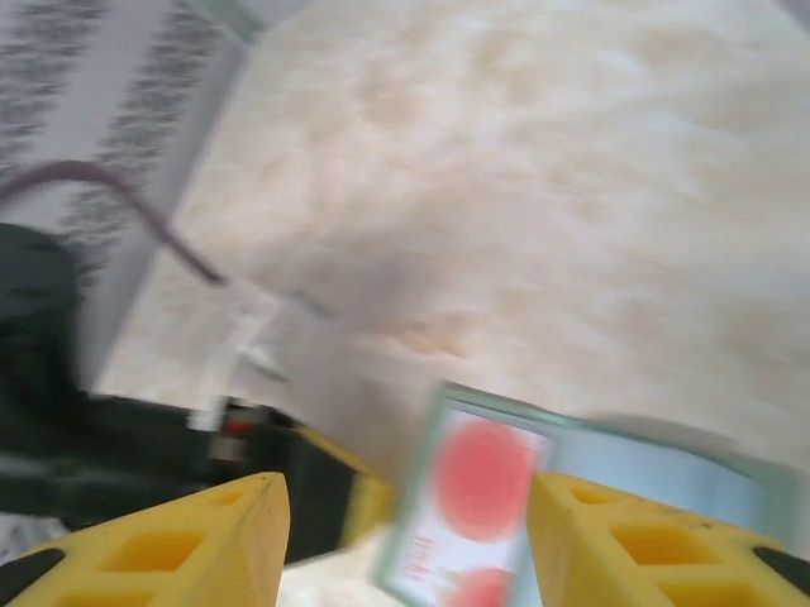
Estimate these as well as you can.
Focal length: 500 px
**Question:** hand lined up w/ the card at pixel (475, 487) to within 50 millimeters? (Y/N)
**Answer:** N

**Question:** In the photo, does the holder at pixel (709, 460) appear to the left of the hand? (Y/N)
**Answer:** N

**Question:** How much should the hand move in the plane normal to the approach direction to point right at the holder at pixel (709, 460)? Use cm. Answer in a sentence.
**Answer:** Aligning the claw with the holder at pixel (709, 460) in the end effector's frame takes 11.2 centimeters to the right and 5.8 centimeters down.

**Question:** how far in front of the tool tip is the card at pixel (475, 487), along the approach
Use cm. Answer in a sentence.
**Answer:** Looking down the gripper's axis, the fingertips are behind the card at pixel (475, 487) by 10.3 centimeters.

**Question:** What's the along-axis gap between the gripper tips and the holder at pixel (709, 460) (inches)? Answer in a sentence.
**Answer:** The approach-axis offset between the TCP and the holder at pixel (709, 460) is 2.8 inches.

